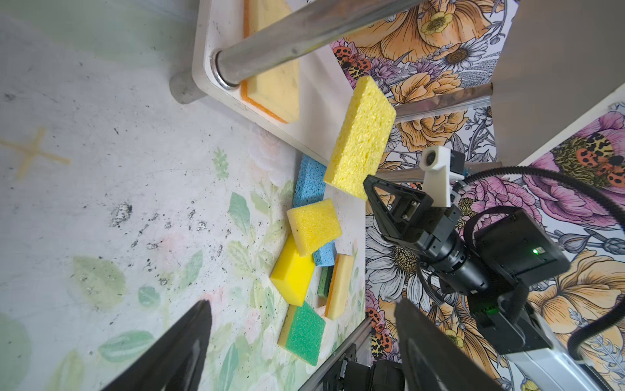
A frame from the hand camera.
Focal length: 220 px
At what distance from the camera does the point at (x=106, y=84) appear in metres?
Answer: 0.166
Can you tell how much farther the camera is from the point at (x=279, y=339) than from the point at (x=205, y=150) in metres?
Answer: 0.091
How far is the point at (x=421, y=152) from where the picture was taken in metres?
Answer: 0.842
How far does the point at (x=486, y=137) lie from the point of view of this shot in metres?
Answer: 0.742
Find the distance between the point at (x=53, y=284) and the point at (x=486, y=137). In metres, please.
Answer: 1.004
